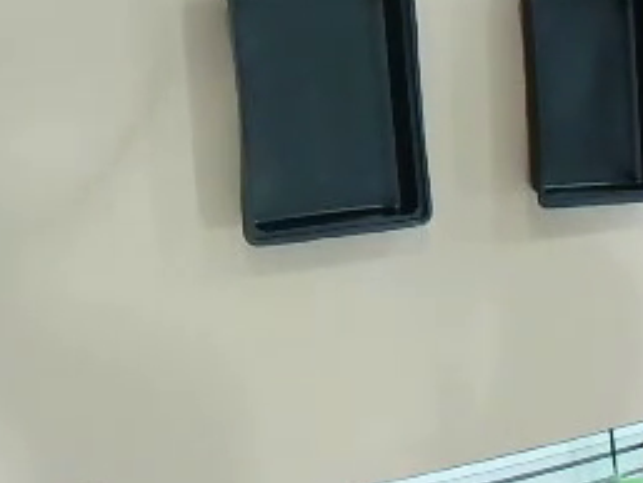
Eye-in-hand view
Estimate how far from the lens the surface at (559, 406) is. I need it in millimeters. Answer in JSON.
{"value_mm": 728}
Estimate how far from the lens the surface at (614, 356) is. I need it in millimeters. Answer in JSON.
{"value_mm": 744}
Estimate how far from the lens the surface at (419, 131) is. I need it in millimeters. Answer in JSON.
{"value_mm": 636}
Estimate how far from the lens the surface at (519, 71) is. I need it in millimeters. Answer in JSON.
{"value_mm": 689}
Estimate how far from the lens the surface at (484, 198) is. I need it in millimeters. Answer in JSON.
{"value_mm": 687}
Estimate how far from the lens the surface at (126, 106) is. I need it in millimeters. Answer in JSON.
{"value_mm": 589}
